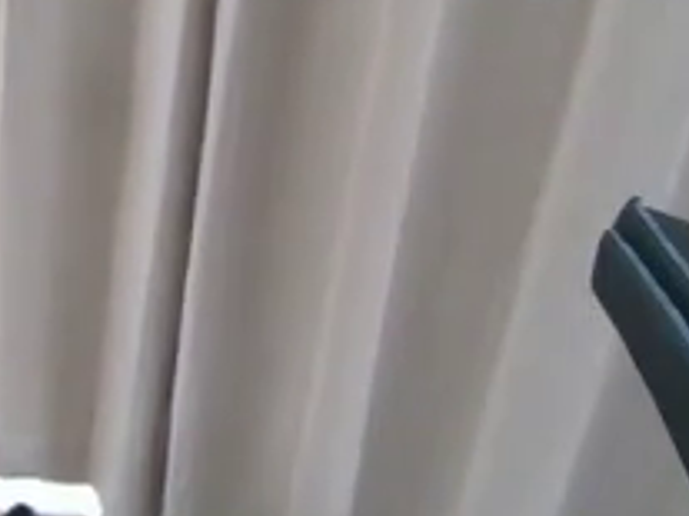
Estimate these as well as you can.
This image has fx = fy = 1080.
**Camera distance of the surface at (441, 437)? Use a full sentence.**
The estimated depth of the surface at (441, 437) from the camera is 1.013 meters.

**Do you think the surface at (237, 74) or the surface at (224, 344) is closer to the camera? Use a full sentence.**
For the surface at (237, 74) versus the surface at (224, 344), closer to the camera is the surface at (237, 74).

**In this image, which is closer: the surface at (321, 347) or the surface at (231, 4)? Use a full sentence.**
Out of the surface at (321, 347) and the surface at (231, 4), closest to the camera is the surface at (231, 4).

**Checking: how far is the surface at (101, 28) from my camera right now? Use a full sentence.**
The surface at (101, 28) appears at a camera distance of 1.016 meters.

